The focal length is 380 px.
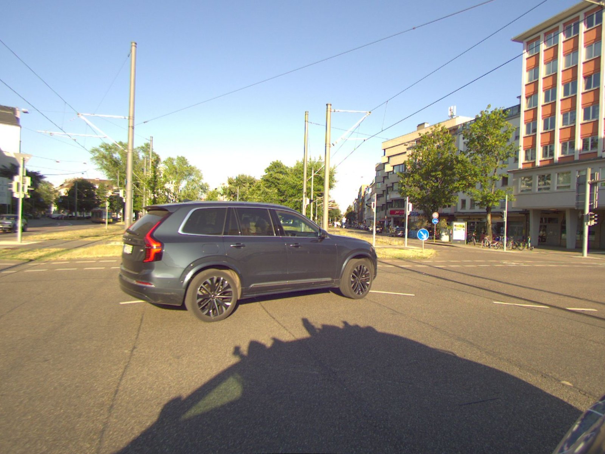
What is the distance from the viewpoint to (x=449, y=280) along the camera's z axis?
10229 millimetres

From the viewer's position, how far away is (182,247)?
17.0ft

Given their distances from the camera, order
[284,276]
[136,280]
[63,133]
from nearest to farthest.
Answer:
1. [136,280]
2. [284,276]
3. [63,133]

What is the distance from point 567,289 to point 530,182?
37.9 m

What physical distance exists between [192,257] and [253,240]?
1003 mm

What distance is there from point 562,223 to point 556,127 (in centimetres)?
1190

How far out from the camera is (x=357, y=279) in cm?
723

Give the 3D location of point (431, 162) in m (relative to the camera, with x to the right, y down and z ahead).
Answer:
(16.55, -8.03, 48.39)

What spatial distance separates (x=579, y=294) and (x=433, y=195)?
133 feet

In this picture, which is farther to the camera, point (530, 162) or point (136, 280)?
point (530, 162)

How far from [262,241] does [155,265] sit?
1641 millimetres

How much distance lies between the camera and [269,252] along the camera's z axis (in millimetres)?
5961

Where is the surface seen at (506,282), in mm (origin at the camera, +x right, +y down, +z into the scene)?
(5424, 1410, 10096)

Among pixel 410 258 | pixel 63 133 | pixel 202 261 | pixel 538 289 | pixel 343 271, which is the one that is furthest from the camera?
pixel 63 133

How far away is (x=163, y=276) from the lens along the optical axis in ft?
16.4

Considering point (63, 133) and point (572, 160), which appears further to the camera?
point (572, 160)

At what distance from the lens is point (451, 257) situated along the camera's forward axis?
17770mm

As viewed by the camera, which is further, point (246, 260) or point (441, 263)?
point (441, 263)

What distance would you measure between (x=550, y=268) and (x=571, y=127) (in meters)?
31.1

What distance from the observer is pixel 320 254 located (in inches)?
261

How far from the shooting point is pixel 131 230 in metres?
5.23

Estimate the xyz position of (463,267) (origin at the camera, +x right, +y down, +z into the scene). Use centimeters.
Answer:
(572, 138, 1344)

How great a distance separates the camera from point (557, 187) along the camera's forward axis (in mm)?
37745
